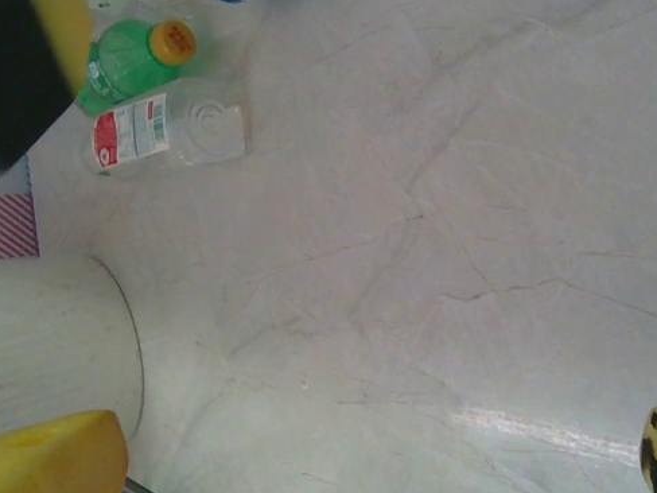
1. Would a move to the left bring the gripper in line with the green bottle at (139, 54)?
yes
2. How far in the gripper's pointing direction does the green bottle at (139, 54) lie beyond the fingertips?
roughly 0.343 m
